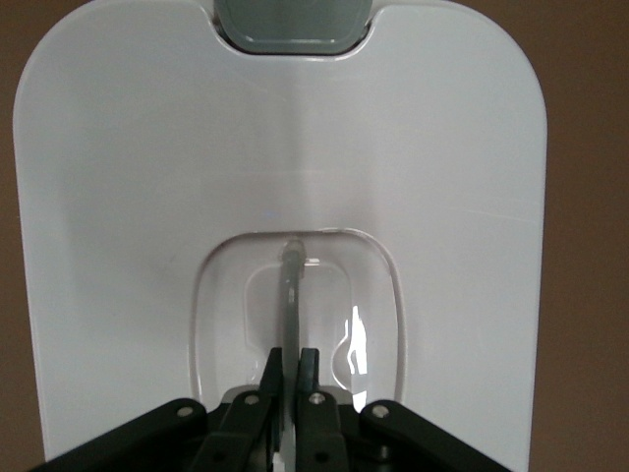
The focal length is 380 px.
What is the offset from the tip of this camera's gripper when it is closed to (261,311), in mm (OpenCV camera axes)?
(-14, -31, 4)

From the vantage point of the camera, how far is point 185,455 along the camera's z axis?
0.353ft

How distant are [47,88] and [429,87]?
0.158 meters

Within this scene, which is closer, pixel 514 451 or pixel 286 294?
pixel 286 294

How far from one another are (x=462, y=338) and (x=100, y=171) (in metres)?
0.178

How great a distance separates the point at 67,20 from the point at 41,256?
0.319ft

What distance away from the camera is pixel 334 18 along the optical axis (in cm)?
15.4

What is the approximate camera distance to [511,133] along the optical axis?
0.550 feet

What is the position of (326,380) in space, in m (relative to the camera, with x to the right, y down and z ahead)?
(0.004, 0.064, 0.175)

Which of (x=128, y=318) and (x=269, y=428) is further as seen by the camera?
(x=128, y=318)

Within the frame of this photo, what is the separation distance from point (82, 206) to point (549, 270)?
28.7 cm

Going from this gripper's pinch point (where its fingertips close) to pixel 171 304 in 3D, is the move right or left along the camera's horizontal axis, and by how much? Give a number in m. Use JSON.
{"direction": "left", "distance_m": 0.055}

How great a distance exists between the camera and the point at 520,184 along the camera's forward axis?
0.561ft

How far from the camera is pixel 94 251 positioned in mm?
163

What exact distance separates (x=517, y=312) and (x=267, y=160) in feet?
0.444

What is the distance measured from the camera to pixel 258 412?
11.2cm

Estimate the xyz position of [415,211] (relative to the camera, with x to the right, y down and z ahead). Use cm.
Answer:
(4.4, -1.3, 17.0)

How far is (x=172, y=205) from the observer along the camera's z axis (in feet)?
0.534

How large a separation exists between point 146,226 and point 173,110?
50 mm

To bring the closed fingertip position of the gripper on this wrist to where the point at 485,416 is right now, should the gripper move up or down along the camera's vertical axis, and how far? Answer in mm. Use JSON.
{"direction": "down", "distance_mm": 24}

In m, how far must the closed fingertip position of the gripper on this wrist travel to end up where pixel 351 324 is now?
0.036

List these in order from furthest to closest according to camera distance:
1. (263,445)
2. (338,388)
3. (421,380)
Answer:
(421,380) → (338,388) → (263,445)

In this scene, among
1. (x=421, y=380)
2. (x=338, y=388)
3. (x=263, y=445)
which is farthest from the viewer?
(x=421, y=380)

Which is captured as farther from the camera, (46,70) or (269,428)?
(46,70)

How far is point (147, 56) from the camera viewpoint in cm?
15.4

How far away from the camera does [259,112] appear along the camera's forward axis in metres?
0.160

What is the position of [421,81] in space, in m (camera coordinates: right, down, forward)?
(0.044, -0.068, 0.163)
